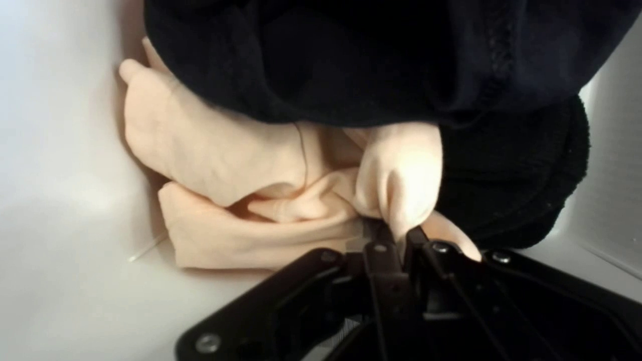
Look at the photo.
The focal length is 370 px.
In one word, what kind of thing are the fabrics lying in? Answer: Bin
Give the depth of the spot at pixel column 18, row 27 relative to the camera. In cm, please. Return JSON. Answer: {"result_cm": 11.7}
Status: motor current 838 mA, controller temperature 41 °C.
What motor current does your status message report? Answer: The reported motor current is 838 mA.
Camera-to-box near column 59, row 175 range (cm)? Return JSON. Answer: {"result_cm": 13.7}
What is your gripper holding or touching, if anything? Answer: peach-coloured cloth
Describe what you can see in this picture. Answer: A black gripper is reaching into a white container and pinching peach-coloured fabric, with dark, nearly black fabric beside it.
